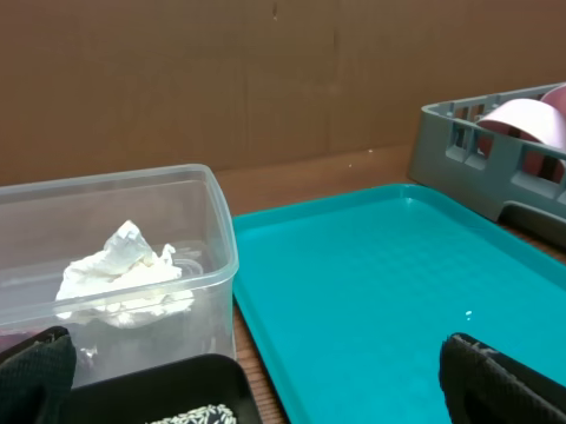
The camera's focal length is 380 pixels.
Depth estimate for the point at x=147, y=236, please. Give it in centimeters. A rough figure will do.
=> 38 centimeters
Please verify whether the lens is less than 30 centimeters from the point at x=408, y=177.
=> no
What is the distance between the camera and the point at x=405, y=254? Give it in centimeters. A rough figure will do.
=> 41 centimeters
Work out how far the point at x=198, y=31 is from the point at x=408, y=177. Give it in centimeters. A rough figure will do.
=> 37 centimeters
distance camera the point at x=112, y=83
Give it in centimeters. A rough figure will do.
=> 50 centimeters
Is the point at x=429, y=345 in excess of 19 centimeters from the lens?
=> yes
